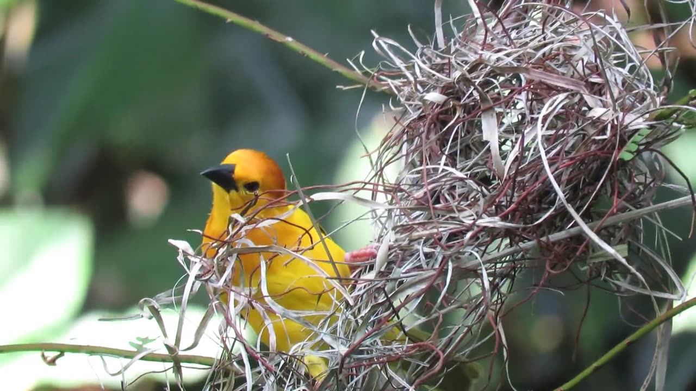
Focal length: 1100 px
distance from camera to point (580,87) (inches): 13.9
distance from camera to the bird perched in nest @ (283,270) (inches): 18.1
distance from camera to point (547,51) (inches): 14.6
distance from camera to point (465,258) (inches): 13.9
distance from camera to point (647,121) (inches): 13.5
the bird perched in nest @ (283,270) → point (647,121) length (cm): 17.6
